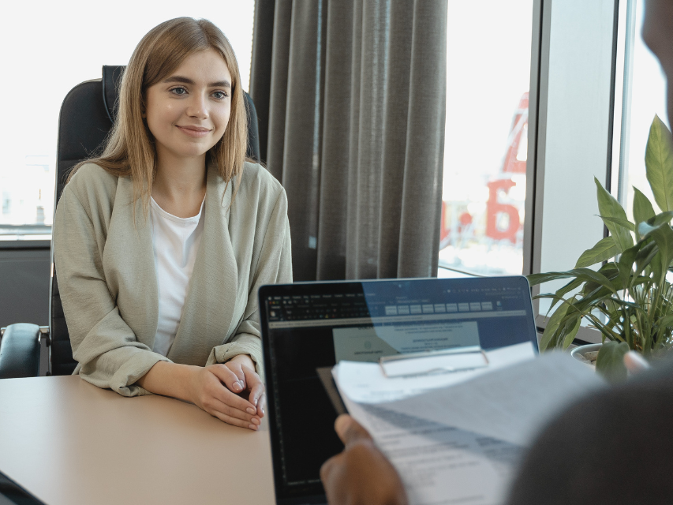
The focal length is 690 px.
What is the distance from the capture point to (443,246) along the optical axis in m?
2.26

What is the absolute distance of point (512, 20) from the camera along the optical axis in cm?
193

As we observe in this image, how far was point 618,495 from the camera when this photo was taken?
0.91 ft

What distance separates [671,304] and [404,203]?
0.91 metres

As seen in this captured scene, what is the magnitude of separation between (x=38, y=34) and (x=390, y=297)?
2606 mm

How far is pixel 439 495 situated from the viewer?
480mm

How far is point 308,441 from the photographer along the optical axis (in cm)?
75

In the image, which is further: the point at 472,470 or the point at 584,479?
the point at 472,470

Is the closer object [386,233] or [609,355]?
[609,355]

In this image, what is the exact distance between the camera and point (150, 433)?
98 cm

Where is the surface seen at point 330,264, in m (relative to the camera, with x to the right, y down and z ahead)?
(-0.02, 0.04, 2.33)

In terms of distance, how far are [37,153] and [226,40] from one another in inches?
65.6

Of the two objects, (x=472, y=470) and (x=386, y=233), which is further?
(x=386, y=233)

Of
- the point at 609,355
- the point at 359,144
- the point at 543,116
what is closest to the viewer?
the point at 609,355

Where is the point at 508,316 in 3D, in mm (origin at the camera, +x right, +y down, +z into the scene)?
(198, 74, 793)

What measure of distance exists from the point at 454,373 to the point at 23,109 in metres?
2.68

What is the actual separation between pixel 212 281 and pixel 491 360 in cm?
84

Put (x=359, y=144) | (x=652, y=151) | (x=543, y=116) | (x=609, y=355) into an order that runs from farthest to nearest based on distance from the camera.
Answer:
(x=359, y=144)
(x=543, y=116)
(x=652, y=151)
(x=609, y=355)

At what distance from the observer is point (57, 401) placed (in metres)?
1.11

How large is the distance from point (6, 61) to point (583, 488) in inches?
119

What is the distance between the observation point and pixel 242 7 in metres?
3.11

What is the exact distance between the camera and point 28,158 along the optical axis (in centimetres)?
284

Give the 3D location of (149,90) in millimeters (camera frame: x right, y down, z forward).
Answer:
(-408, -353, 1501)
